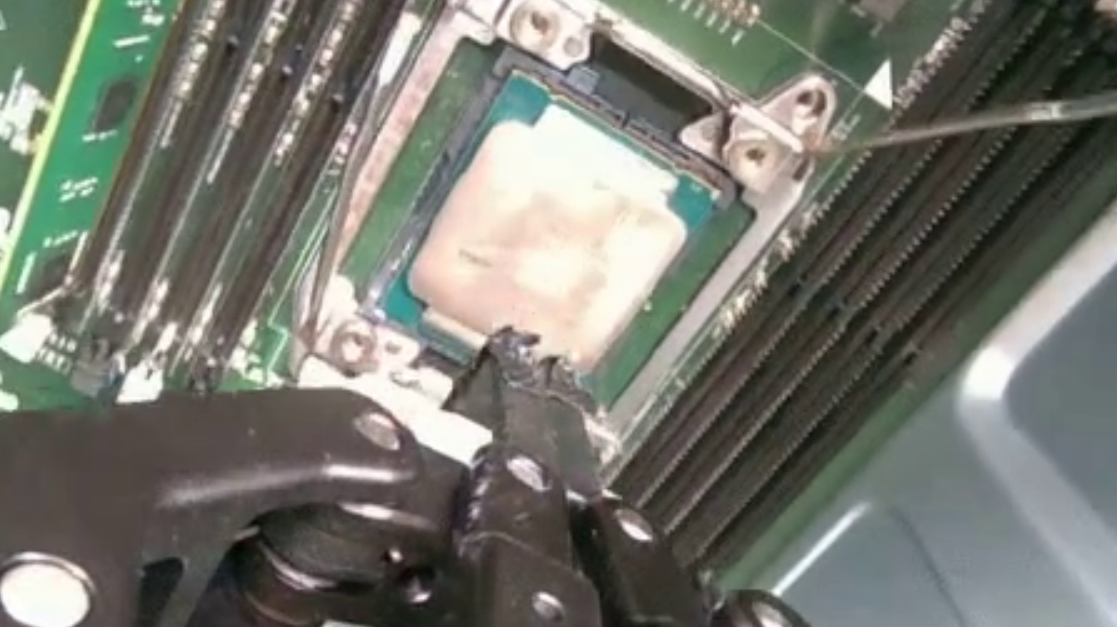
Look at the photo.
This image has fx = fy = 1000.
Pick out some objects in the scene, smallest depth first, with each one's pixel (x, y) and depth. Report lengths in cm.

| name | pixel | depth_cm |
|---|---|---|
| black RAM slot | [955, 168] | 18.2 |
| black RAM slot | [965, 203] | 18.5 |
| black RAM slot | [788, 410] | 20.9 |

